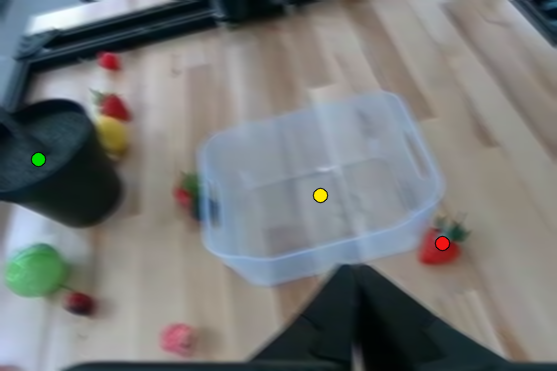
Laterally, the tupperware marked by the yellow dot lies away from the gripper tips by 1.7 cm to the left.
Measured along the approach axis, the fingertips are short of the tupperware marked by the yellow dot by 29.8 cm.
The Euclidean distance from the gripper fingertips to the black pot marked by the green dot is 39.8 cm.
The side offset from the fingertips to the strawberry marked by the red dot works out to 9.3 cm to the right.
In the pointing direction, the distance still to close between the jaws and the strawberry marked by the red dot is 22.4 cm.
